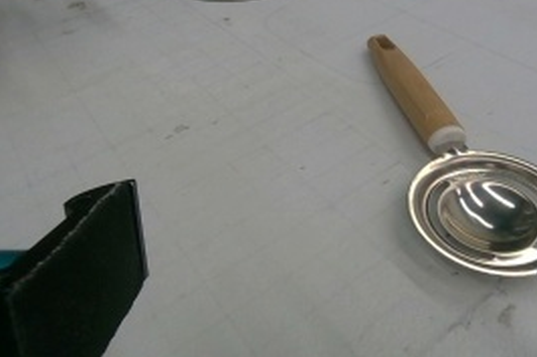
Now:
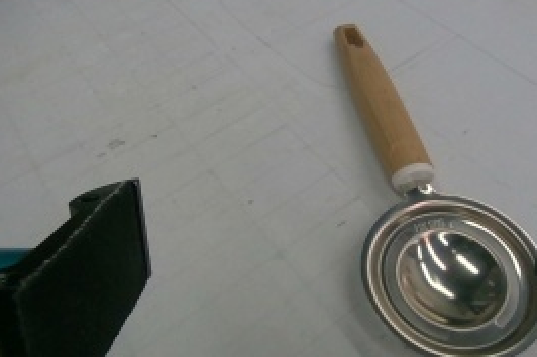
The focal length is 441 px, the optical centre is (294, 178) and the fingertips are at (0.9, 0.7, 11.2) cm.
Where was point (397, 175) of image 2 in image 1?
[433, 137]
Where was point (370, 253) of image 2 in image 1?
[413, 196]
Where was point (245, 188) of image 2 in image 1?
[297, 158]
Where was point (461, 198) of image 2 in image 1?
[492, 155]
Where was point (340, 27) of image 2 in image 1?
[372, 37]
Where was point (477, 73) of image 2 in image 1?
[496, 70]
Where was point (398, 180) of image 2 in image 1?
[434, 142]
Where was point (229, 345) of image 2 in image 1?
[290, 275]
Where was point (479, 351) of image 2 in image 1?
[521, 267]
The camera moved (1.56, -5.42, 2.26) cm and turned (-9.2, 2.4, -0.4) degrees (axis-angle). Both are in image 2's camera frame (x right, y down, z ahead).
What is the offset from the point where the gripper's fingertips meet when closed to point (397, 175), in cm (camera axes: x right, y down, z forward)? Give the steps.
In image 1: (433, 137)
Lens distortion: small
Without the rotation = (433, 137) rotated by (9.2, -2.4, 0.4) degrees = (417, 66)
Parallax in y = 66 - 175 = -109 px
Pixels from centre = 66 - 178 = -112 px
Depth = (focal length · move down - pixels from centre · move ahead) / parallax = (441 · (-5.42) - (-112) · 2.26) / (-109) = (-2390.22 - (-253.12)) / (-109) = -2137.1 / (-109) = 19.6 cm
Right of the camera = (x - centre x) · depth / focal length = (397 - 294) · 19.6 / 441 = 4.6 cm
Down from the camera = (y - centre y) · depth / focal length = (175 - 178) · 19.6 / 441 = -0.1 cm
Offset = (right, down, depth) - fingertips = (4.6, -0.1, 19.6) - (0.9, 0.7, 11.2) = (3.7, -0.8, 8.4) cm
Between the fingers? no
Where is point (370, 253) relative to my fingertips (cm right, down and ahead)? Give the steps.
In image 1: (413, 196)
Lens distortion: small
Without the rotation = (413, 196) rotated by (9.2, -2.4, 0.4) degrees = (394, 126)
Parallax in y = 126 - 253 = -127 px
Pixels from centre = 126 - 178 = -52 px
Depth = (focal length · move down - pixels from centre · move ahead) / parallax = (441 · (-5.42) - (-52) · 2.26) / (-127) = (-2390.22 - (-117.52)) / (-127) = -2272.7 / (-127) = 17.9 cm
Right of the camera = (x - centre x) · depth / focal length = (370 - 294) · 17.9 / 441 = 3.1 cm
Down from the camera = (y - centre y) · depth / focal length = (253 - 178) · 17.9 / 441 = 3.0 cm
Offset = (right, down, depth) - fingertips = (3.1, 3.0, 17.9) - (0.9, 0.7, 11.2) = (2.2, 2.3, 6.7) cm
Between the fingers? no
